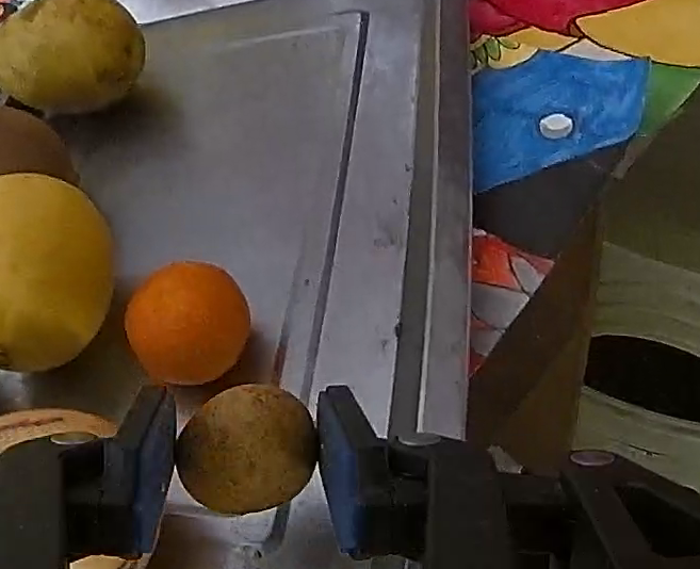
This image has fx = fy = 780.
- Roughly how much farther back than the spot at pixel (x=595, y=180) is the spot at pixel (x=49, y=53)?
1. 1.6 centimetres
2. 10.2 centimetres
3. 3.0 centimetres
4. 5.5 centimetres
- 4. 5.5 centimetres
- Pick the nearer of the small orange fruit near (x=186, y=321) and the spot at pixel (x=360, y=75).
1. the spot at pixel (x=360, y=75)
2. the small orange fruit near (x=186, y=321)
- 2. the small orange fruit near (x=186, y=321)
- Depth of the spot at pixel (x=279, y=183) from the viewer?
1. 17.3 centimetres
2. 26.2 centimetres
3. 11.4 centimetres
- 2. 26.2 centimetres
